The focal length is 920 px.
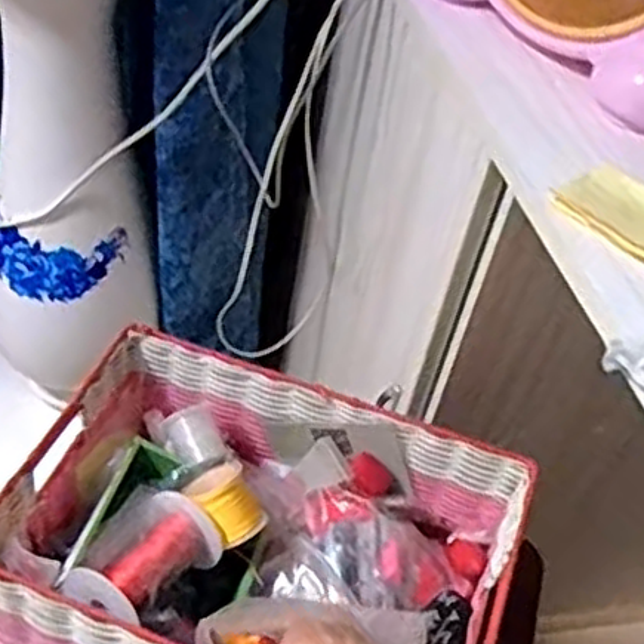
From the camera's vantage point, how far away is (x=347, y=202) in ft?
3.654

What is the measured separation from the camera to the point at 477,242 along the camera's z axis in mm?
798

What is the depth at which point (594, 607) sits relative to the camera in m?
1.366

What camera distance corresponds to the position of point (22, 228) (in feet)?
3.541

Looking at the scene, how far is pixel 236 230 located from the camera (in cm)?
120.3

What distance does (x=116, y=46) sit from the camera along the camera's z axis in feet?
3.409

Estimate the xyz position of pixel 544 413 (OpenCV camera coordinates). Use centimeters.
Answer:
(22.9, 10.0, 98.9)

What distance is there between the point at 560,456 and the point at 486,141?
44.7 cm

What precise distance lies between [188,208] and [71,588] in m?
0.639

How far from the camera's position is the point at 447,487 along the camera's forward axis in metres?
0.754

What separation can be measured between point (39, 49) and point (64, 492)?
0.533 m

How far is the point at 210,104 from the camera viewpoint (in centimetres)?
103.5

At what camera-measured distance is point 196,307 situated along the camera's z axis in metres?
1.258

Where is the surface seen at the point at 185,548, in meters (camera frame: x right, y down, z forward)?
(-0.098, 0.162, 0.634)

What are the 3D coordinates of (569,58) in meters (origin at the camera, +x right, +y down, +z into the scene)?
(0.195, -0.209, 0.794)

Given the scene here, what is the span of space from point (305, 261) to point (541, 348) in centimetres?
43.6
